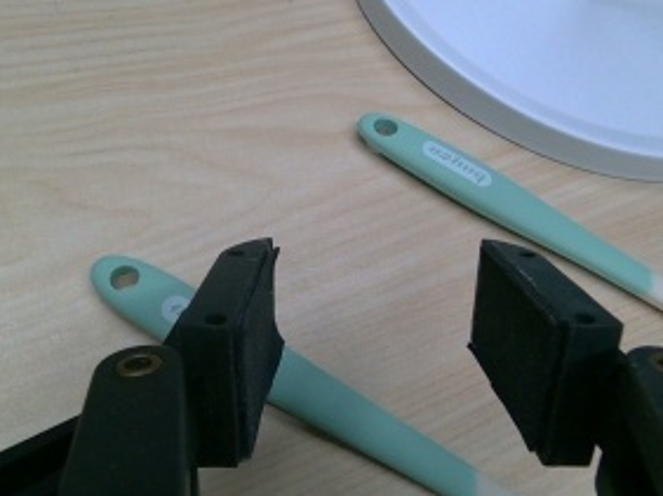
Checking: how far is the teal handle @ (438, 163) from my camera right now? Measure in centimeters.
Around 16 centimeters.
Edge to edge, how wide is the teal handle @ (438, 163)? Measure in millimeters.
Around 14 millimeters, I'd say.
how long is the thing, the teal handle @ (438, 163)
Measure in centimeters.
10 centimeters.
